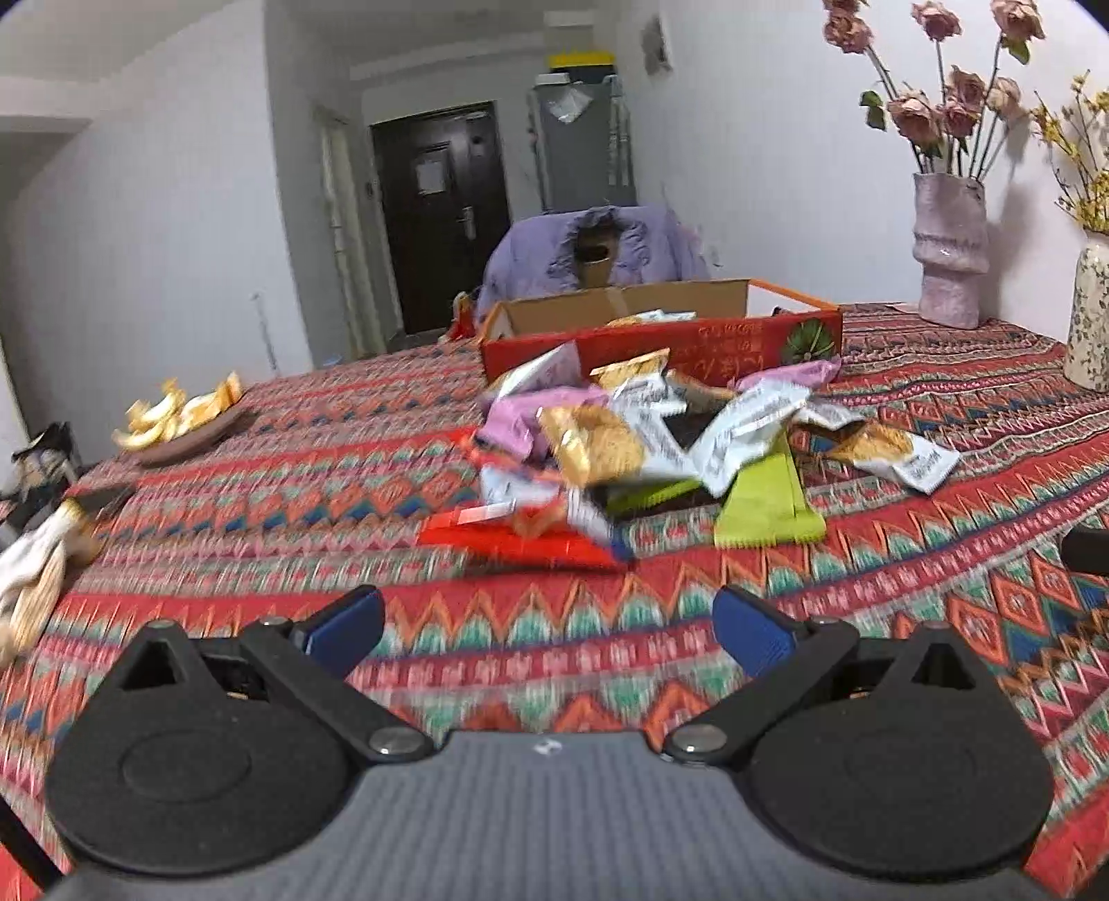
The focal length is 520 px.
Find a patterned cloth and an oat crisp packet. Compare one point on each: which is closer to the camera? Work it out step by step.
Patterned cloth: pixel (310, 504), depth ≈ 35.0 cm
Oat crisp packet: pixel (610, 376), depth ≈ 38.6 cm
Depths: 35.0 < 38.6
Closer: patterned cloth
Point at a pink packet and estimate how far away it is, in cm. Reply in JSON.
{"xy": [814, 373], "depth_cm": 34.6}
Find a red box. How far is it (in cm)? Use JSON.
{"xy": [748, 326], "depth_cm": 40.5}
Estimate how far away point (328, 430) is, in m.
0.49
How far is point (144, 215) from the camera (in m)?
2.10
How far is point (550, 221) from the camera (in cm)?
127.0
